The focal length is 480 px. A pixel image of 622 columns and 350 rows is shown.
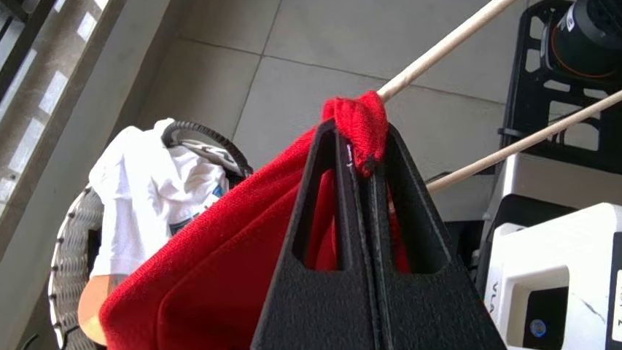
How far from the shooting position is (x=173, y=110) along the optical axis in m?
1.133

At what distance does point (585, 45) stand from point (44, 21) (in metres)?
0.891

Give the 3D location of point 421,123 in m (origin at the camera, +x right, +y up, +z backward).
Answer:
(0.252, 0.118, -1.078)

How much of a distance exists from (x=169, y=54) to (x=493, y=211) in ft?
3.005

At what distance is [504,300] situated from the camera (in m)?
0.462

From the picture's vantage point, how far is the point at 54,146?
0.867m

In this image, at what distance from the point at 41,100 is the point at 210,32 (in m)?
0.469

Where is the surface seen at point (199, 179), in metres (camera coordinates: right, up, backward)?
(-0.163, -0.006, -0.701)

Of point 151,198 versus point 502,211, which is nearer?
point 502,211

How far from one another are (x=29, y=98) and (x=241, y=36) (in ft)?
1.685

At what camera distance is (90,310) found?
0.676 m

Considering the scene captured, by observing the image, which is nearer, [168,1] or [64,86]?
[64,86]

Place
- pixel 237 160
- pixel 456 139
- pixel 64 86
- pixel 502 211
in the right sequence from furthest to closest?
pixel 456 139, pixel 64 86, pixel 237 160, pixel 502 211

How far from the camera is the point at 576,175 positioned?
530 mm

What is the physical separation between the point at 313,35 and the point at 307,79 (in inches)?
4.89

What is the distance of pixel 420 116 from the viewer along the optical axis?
1.083 metres

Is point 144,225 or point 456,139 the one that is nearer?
point 144,225

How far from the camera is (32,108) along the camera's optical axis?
0.854 m

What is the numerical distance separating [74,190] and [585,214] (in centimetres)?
92.9

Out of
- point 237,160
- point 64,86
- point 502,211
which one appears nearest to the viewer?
point 502,211

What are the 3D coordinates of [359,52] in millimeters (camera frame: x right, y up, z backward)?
(119, 299, -1144)

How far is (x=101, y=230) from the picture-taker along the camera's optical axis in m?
0.769

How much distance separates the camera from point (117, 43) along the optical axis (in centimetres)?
98.3
